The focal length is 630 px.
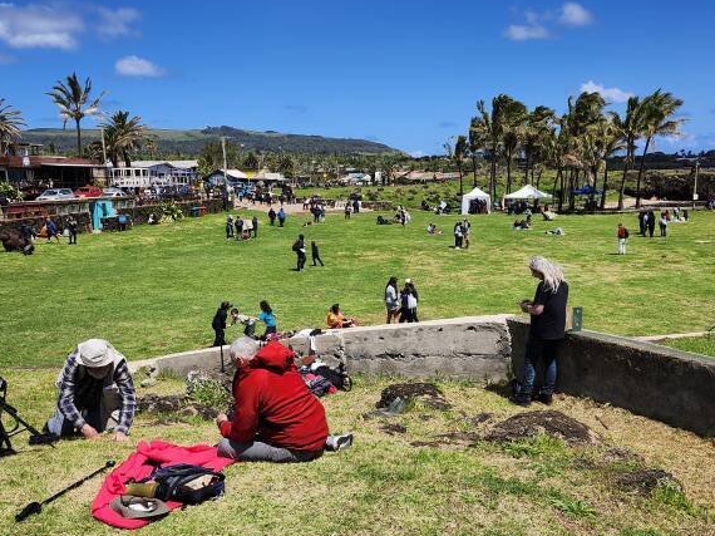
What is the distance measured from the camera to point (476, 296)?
20.3m

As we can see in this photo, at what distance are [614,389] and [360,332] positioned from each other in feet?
12.4

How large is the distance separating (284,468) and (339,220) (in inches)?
1714

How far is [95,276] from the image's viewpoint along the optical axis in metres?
25.4

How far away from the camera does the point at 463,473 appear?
544 cm

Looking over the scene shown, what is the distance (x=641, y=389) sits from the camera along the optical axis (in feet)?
24.0

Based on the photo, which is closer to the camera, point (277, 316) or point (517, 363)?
point (517, 363)

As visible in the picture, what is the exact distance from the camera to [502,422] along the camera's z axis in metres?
7.02

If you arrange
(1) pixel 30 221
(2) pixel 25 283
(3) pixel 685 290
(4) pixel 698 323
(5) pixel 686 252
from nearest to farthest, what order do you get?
(4) pixel 698 323
(3) pixel 685 290
(2) pixel 25 283
(5) pixel 686 252
(1) pixel 30 221

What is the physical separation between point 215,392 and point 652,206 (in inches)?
2320

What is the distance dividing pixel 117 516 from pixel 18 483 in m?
1.23

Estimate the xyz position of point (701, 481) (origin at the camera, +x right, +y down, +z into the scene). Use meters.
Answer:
(3.08, 1.91, 5.61)

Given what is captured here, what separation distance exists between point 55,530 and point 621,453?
493 centimetres

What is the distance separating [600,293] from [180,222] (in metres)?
33.1

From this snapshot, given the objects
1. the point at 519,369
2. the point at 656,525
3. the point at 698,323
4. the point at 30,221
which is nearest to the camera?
the point at 656,525

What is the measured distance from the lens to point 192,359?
10.6 m

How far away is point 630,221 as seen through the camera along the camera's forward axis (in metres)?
45.7

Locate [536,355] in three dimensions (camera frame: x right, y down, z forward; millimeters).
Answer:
(2268, 1116, 8011)

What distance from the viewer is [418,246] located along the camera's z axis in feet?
110

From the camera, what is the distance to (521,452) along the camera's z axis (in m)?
6.05

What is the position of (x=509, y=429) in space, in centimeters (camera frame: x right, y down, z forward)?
(159, 169, 657)

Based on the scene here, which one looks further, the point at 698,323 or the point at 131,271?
the point at 131,271

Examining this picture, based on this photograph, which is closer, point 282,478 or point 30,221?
point 282,478
